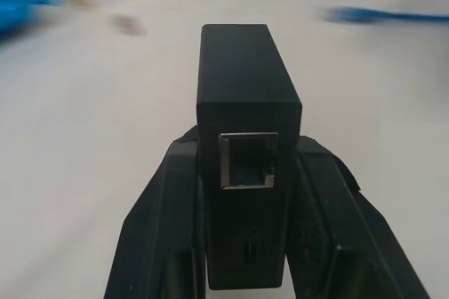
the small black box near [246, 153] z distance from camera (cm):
7
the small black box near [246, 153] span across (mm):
19
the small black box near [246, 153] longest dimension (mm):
70
